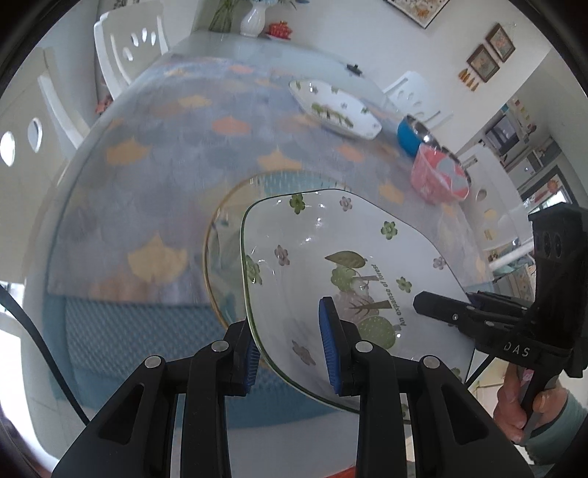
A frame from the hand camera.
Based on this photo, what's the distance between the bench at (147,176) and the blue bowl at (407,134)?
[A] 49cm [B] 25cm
A
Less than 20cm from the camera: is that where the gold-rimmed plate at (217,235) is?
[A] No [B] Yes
B
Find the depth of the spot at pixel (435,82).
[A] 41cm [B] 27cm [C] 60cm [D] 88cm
C
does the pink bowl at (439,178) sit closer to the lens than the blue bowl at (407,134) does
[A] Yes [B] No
A
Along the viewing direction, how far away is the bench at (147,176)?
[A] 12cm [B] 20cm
B
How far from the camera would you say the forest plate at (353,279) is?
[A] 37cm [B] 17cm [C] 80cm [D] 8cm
B
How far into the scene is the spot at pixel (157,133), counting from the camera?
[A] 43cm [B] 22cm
B
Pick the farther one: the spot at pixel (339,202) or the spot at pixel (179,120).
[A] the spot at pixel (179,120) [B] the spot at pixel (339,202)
A
